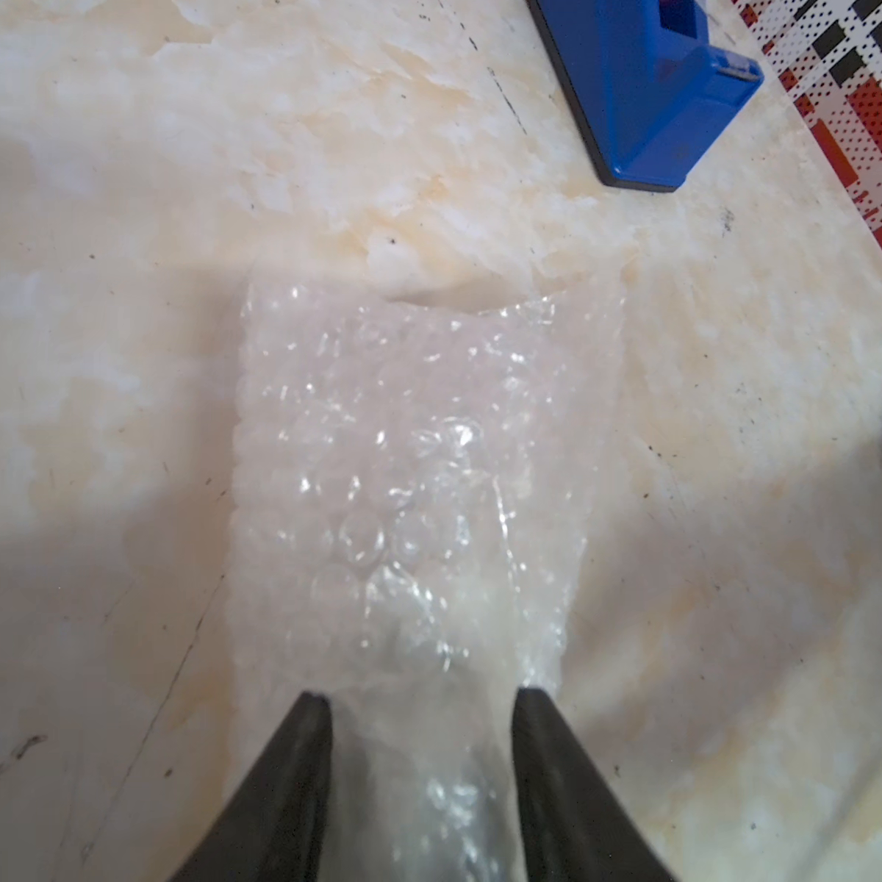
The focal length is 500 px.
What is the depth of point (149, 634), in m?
0.126
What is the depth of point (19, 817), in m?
0.107
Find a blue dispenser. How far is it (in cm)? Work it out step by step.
Location: (655, 90)
Endpoints: (571, 107), (716, 48)
Span in the image = sqrt((716 - 571)**2 + (107 - 48)**2) = 157 px
Actual span ~ 7.6 cm
Depth = focal length * actual span / span in the image = 500 * 7.6 / 157 = 24.2 cm
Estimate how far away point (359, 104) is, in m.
0.217
